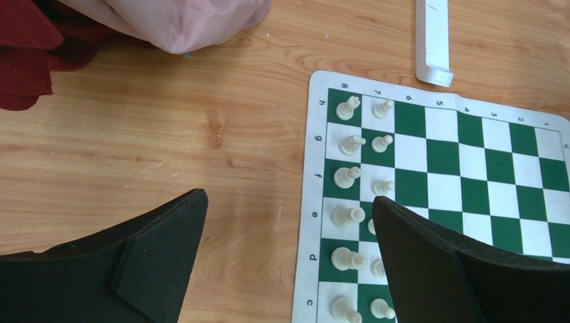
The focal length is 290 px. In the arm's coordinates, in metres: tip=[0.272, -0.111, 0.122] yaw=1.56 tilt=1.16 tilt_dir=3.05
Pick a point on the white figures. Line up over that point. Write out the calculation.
White figures: pixel (348, 108)
Spot straight below the gripper: (263, 219)
Error right in the picture ≈ 0.076 m
Error up in the picture ≈ 0.110 m
Picture right, in the arm's axes = (cos(yaw), sin(yaw)) = (cos(1.56), sin(1.56)) = (0.011, 1.000)
Picture up, in the arm's axes = (-sin(yaw), cos(yaw)) = (-1.000, 0.011)
Move = error right × picture right + error up × picture up = 0.076 × (0.011, 1.000) + 0.110 × (-1.000, 0.011) = (-0.109, 0.077) m
Goal = tip + move = (0.272, -0.111) + (-0.109, 0.077) = (0.163, -0.034) m
Distance to move = √((-0.109)² + 0.077²) = 0.133 m
Lined up already (within 0.02 m)? 0.133 ≥ 0.02, so no
